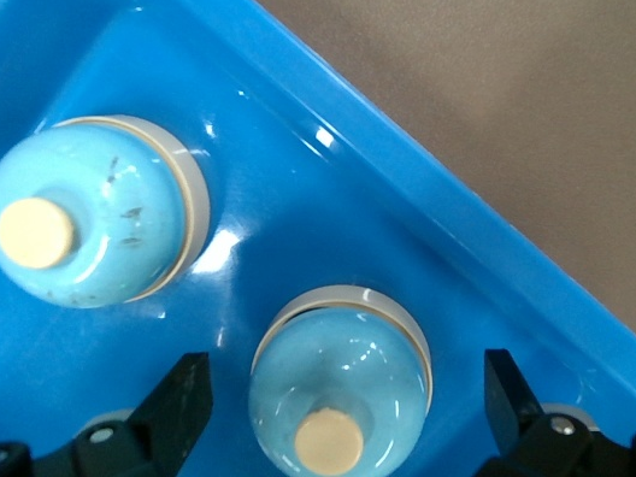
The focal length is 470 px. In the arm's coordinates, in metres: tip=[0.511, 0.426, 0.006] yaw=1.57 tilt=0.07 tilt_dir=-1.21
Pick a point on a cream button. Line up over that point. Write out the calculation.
Cream button: at (35, 230)
Where the gripper would land: (346, 359)
Error right in the image ~ -0.078 m
Error up in the image ~ 0.055 m
Image right, in the arm's axes = (cos(yaw), sin(yaw)) = (cos(1.57), sin(1.57)) = (0.001, 1.000)
Image up, in the arm's axes = (-sin(yaw), cos(yaw)) = (-1.000, 0.001)
Move = error right * image right + error up * image up = -0.078 * (0.001, 1.000) + 0.055 * (-1.000, 0.001) = (-0.055, -0.078) m
Target = tip + move = (0.511, 0.426) + (-0.055, -0.078) = (0.456, 0.348) m
Distance to move = sqrt((-0.055)**2 + (-0.078)**2) = 0.095 m
Already lined up (within 0.02 m)? 0.095 >= 0.02, so no
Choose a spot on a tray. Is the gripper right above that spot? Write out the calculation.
Tray: at (113, 19)
Where the gripper would land: (346, 359)
Error right in the image ~ -0.077 m
Error up in the image ~ 0.118 m
Image right, in the arm's axes = (cos(yaw), sin(yaw)) = (cos(1.57), sin(1.57)) = (0.001, 1.000)
Image up, in the arm's axes = (-sin(yaw), cos(yaw)) = (-1.000, 0.001)
Move = error right * image right + error up * image up = -0.077 * (0.001, 1.000) + 0.118 * (-1.000, 0.001) = (-0.118, -0.077) m
Target = tip + move = (0.511, 0.426) + (-0.118, -0.077) = (0.393, 0.349) m
Distance to move = sqrt((-0.118)**2 + (-0.077)**2) = 0.141 m
Lined up (within 0.02 m)? 0.141 >= 0.02, so no
